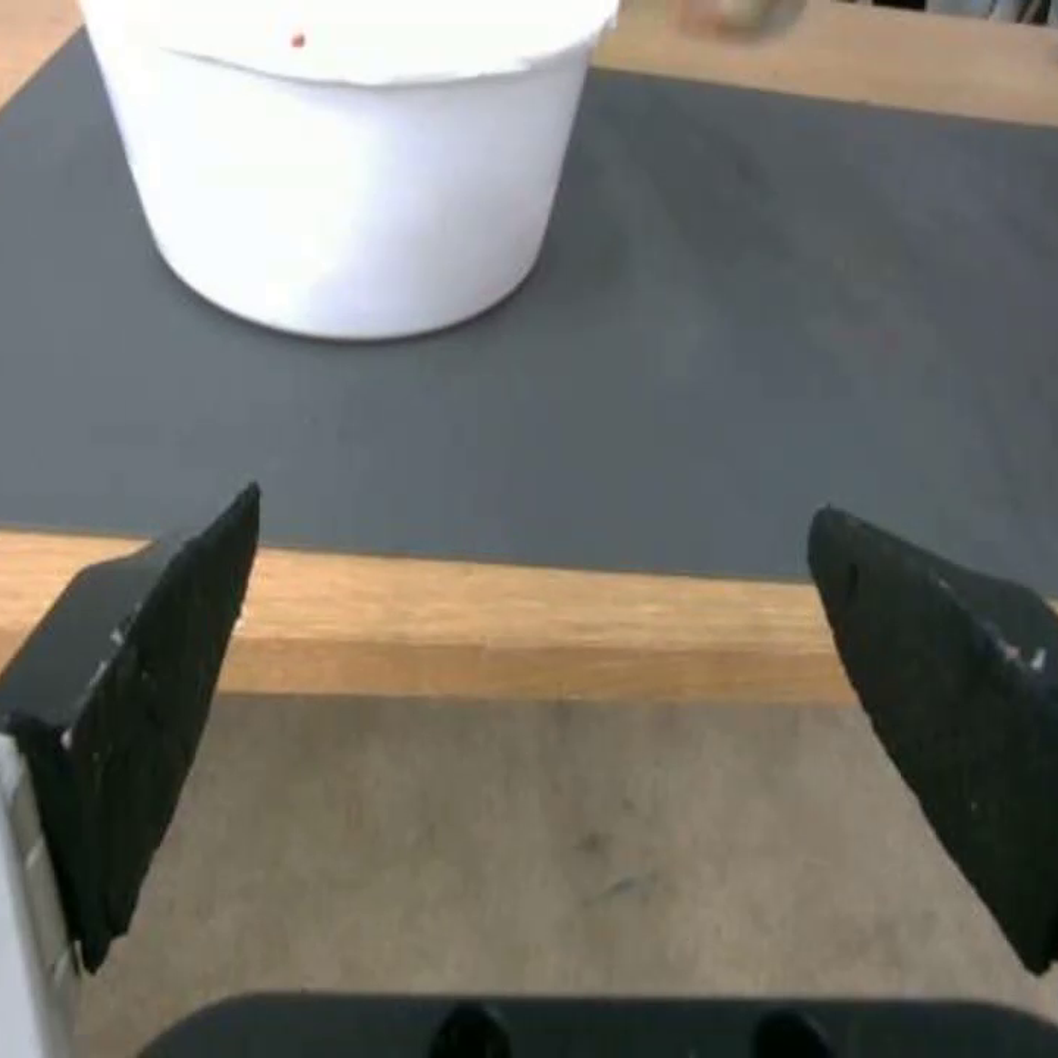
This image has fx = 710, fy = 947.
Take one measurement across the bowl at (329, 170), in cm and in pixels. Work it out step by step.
Actual size ≈ 17.2 cm
Edges: (130, 170), (562, 170)
Size in pixels = 562 − 130 = 432 px
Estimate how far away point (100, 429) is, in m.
0.245
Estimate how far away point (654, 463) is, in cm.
26.9
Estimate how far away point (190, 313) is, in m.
0.290
